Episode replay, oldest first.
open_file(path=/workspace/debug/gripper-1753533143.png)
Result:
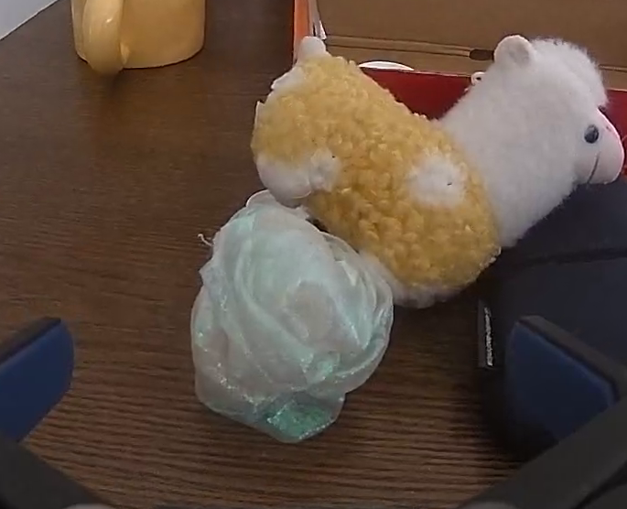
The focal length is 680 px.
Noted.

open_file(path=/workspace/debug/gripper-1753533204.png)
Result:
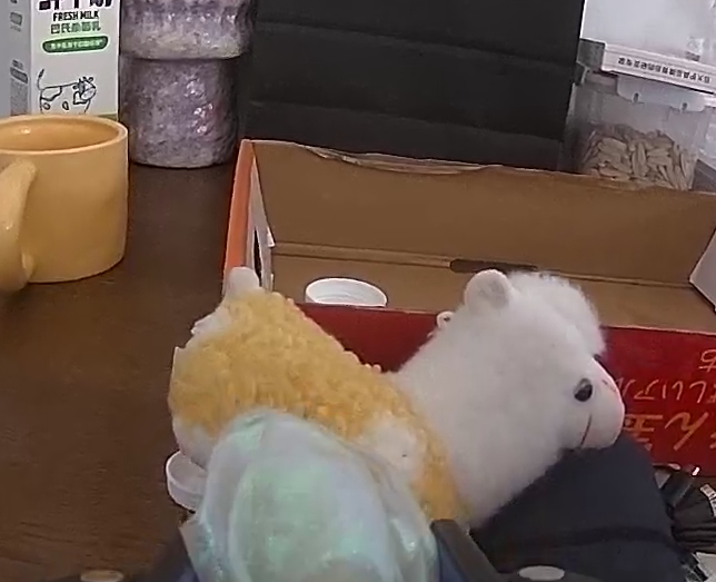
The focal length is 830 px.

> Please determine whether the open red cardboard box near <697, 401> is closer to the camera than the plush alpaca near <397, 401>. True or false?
False.
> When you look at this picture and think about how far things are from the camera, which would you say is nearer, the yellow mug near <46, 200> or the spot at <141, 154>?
yellow mug near <46, 200>
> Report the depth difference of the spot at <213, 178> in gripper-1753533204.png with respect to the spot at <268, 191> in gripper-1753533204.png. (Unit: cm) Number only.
16
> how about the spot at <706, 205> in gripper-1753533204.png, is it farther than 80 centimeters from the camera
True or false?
False.
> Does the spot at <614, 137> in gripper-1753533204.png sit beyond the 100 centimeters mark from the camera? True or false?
False.
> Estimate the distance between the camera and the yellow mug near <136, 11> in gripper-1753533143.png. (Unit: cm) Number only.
41
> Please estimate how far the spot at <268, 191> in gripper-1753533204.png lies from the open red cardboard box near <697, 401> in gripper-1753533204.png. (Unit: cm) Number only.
28
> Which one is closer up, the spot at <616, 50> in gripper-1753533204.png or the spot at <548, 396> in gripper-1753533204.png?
spot at <548, 396> in gripper-1753533204.png
